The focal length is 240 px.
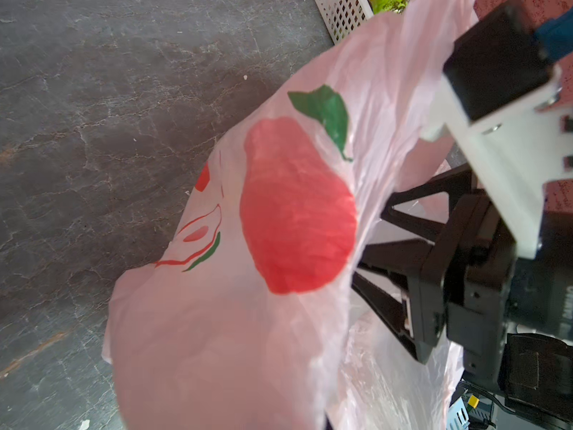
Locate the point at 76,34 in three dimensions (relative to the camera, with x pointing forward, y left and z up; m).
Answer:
(0.279, 0.242, 0.194)

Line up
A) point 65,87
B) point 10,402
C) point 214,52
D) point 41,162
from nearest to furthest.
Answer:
point 10,402
point 41,162
point 65,87
point 214,52

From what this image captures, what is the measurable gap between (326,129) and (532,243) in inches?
4.26

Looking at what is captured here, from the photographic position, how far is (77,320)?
0.229 meters

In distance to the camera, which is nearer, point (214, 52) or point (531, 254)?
point (531, 254)

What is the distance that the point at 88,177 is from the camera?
10.04 inches

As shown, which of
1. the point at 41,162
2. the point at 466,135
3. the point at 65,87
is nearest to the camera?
the point at 466,135

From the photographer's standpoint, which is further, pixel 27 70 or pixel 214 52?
pixel 214 52

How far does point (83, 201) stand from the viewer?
0.249 meters

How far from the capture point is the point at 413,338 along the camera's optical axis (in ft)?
0.421

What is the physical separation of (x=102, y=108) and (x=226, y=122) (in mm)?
137

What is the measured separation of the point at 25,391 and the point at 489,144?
35.7 centimetres

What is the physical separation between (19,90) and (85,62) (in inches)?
2.66

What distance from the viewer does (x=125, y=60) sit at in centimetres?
29.3

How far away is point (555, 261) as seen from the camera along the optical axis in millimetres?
99

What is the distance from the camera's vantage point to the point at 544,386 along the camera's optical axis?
9.57 inches

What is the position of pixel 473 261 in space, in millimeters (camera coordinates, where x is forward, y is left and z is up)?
(104, -82, -19)

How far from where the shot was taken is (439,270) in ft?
0.337

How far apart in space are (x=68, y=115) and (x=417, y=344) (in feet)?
1.207

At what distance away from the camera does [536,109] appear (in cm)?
7.5

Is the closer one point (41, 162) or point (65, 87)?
point (41, 162)

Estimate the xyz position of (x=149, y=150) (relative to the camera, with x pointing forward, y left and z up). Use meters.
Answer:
(0.282, 0.158, 0.070)

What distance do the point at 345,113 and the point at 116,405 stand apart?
0.306 metres
